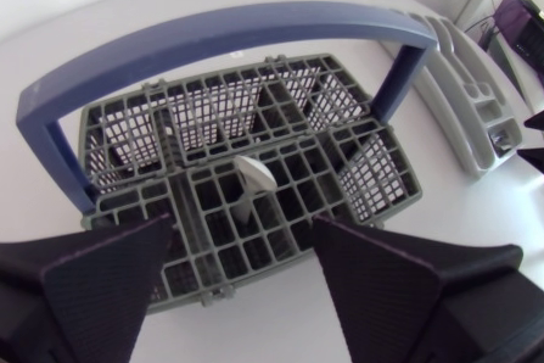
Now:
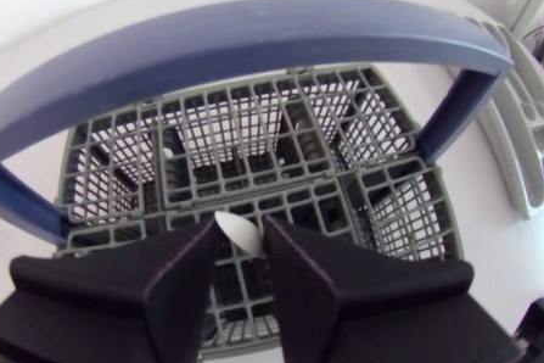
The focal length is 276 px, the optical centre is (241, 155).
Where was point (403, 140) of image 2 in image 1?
[360, 108]
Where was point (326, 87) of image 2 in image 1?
[295, 72]
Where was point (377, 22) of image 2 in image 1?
[347, 17]
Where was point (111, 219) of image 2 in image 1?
[136, 181]
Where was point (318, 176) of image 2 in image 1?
[300, 134]
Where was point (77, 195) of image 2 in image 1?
[92, 170]
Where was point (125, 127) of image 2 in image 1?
[140, 107]
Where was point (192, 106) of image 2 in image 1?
[192, 89]
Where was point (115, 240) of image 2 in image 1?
[143, 198]
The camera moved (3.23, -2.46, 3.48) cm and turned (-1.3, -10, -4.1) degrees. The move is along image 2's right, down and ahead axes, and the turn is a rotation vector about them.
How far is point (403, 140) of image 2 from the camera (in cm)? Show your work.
Match in image 1: (360, 108)
Lens distortion: too large to triangulate
Depth by eye ≈ 15.6 cm
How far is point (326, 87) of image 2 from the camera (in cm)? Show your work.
Match in image 1: (295, 72)
Lens distortion: small
Corrected for the turn = (295, 72) rotated by (1.3, 10, 4.1) degrees = (354, 67)
Disparity in x = 354 − 326 = 28 px
Pixels from centre = 354 − 241 = 113 px
Depth = (focal length × move right − pixels from centre × move ahead) / disparity = (276 × 3.23 − 113 × 3.48) / 28 = (891.48 − 393.24) / 28 = 498.24 / 28 = 17.8 cm
